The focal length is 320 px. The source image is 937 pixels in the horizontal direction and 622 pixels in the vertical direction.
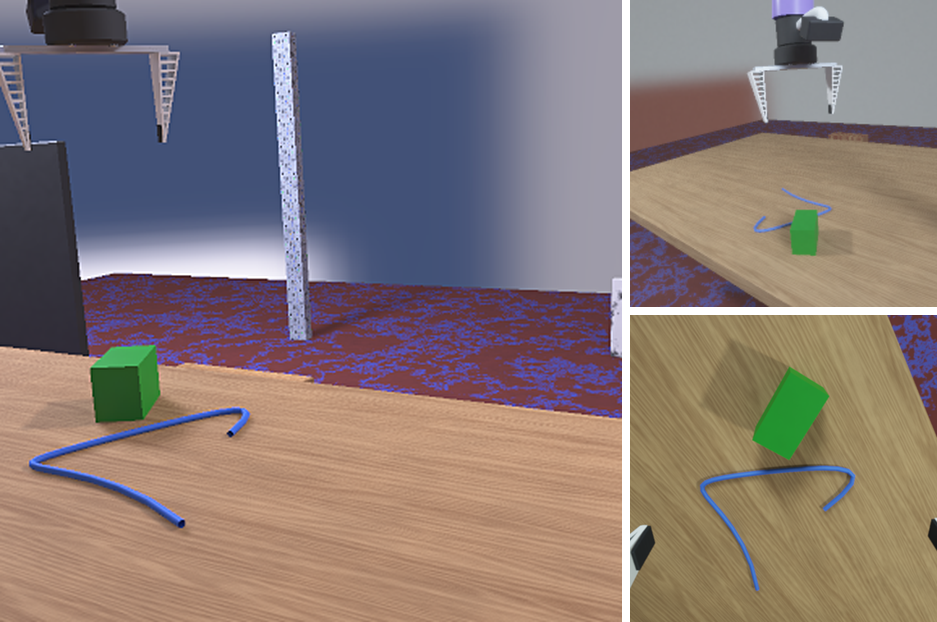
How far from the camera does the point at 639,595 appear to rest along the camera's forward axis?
445mm

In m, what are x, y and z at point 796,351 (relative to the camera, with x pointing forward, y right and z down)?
(0.316, 0.013, -0.117)

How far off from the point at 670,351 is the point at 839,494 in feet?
0.789

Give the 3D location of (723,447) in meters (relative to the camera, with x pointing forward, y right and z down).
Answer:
(0.357, -0.067, -0.023)

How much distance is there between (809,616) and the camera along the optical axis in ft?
1.521

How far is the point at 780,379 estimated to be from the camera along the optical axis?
0.327m

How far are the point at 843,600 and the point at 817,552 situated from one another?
0.316 feet

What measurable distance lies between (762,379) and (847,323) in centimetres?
10.0

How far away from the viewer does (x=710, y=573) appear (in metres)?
0.430

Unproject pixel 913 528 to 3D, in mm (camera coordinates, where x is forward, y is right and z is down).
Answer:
(403, 168, 77)

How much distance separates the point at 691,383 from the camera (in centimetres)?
32.9

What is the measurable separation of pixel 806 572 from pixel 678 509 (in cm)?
18.8

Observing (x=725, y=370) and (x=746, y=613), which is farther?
(x=746, y=613)

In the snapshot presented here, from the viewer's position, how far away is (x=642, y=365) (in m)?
0.322

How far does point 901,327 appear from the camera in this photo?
3.155 ft

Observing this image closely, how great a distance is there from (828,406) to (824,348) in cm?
5.9

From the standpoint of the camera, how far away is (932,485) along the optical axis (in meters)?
0.377

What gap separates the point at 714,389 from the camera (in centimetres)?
33.2

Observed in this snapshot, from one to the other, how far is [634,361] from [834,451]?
22.7 cm
